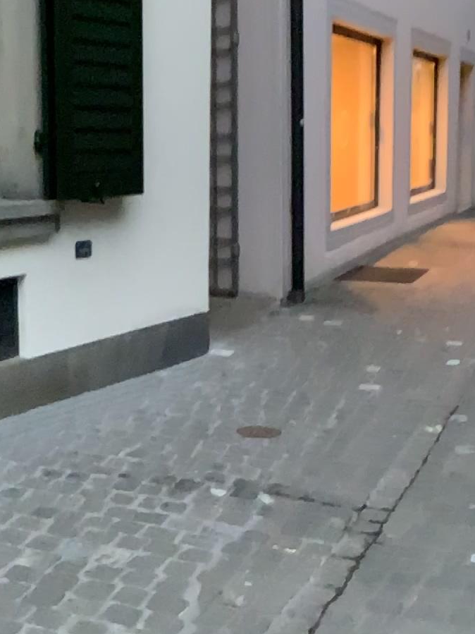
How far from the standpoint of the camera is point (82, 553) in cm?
327

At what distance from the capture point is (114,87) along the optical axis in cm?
494

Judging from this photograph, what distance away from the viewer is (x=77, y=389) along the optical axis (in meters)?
4.84

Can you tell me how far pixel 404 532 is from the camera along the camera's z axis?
348cm

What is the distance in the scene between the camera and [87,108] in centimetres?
481

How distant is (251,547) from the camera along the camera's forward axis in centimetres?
337

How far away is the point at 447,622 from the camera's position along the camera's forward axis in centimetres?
290
